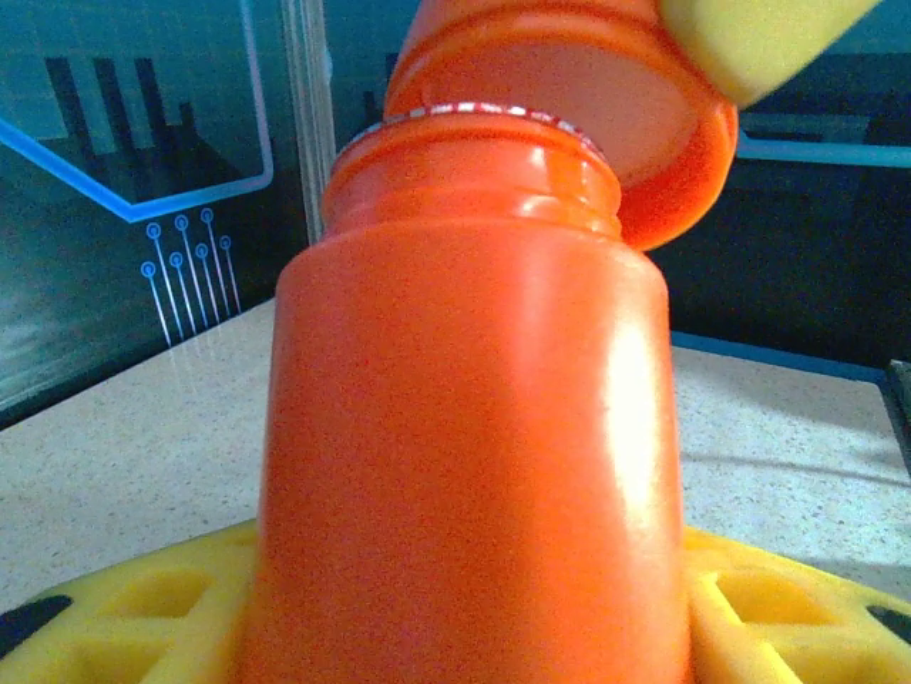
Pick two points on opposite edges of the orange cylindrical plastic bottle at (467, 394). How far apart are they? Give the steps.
Physical size: about 4.5 cm
Edges: (271, 394), (671, 394)
Apparent size = 671 - 271 = 400 px
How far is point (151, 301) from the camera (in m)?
0.620
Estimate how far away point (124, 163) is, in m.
0.565
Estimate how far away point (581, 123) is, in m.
0.077
